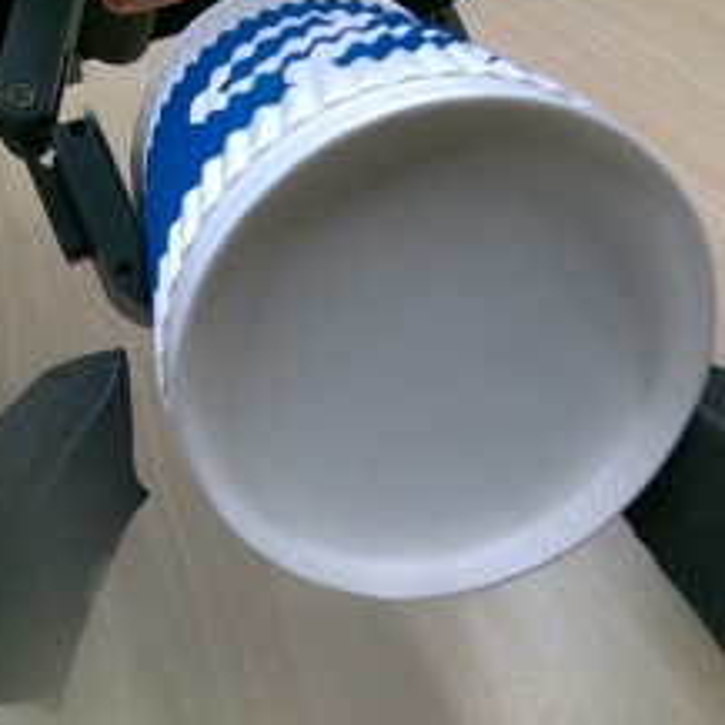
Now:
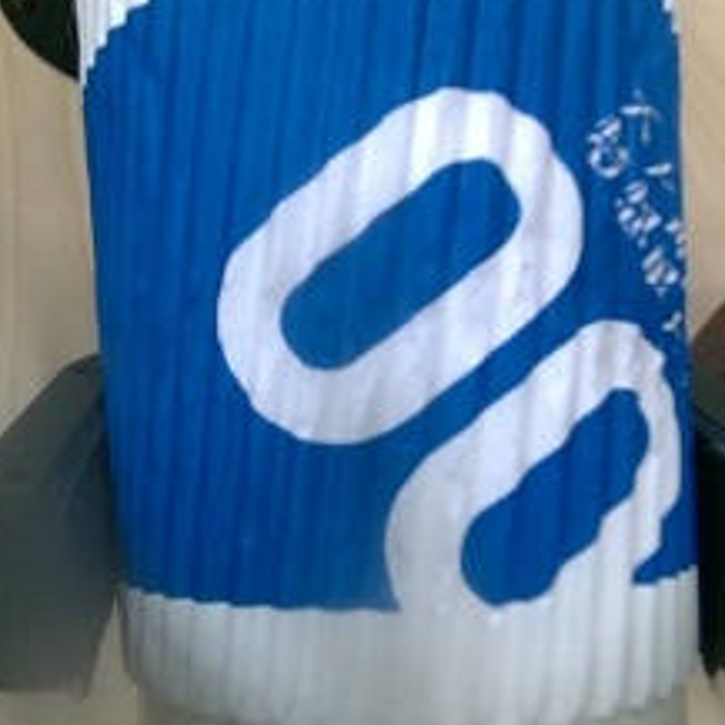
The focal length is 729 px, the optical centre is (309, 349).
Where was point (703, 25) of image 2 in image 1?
hidden
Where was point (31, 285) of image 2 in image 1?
hidden
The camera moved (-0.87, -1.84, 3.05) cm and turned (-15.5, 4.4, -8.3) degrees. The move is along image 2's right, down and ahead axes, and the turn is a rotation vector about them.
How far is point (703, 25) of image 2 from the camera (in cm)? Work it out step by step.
Same point in image 1: hidden, so can't triangulate
Depth ≈ 25.1 cm
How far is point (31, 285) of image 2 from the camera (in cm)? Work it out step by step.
Same point in image 1: hidden, so can't triangulate
Depth ≈ 19.7 cm
